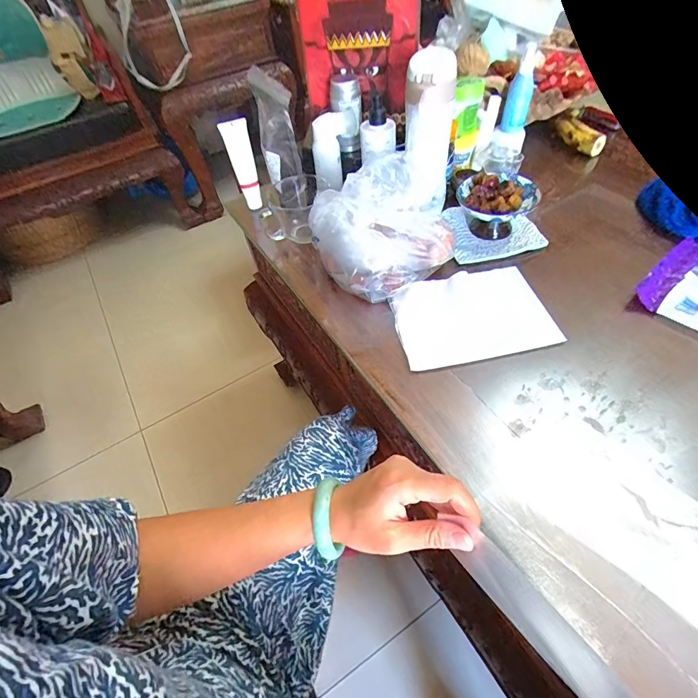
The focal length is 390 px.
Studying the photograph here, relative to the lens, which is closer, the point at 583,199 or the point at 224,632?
the point at 224,632

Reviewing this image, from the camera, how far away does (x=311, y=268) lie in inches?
27.00

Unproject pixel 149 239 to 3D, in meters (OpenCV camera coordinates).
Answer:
(-0.882, -0.482, 1.744)

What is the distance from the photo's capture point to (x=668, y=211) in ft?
1.989

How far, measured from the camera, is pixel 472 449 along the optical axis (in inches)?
16.63

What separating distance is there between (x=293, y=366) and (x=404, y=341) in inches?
14.53

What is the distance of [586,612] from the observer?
0.301 metres

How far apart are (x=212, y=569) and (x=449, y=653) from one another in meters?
0.699

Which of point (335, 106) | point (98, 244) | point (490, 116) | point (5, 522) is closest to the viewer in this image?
point (5, 522)

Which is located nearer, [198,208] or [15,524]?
[15,524]

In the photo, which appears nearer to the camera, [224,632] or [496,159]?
[224,632]

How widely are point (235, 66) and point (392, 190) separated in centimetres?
150.6

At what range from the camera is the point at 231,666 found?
38.5 cm

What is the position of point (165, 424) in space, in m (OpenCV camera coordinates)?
(-0.564, 0.233, 1.203)

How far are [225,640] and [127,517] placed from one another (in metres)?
0.191

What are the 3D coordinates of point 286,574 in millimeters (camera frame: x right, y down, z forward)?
(-74, 269, 466)

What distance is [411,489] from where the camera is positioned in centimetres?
29.2

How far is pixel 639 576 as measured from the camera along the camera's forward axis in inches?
13.08

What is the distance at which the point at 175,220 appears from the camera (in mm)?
2011

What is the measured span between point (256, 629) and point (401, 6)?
0.812 metres

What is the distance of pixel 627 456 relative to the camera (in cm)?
39.4

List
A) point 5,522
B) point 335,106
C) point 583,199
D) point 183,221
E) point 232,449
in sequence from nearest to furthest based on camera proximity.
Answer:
point 5,522, point 335,106, point 583,199, point 232,449, point 183,221

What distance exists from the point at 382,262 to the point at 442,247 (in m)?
0.092
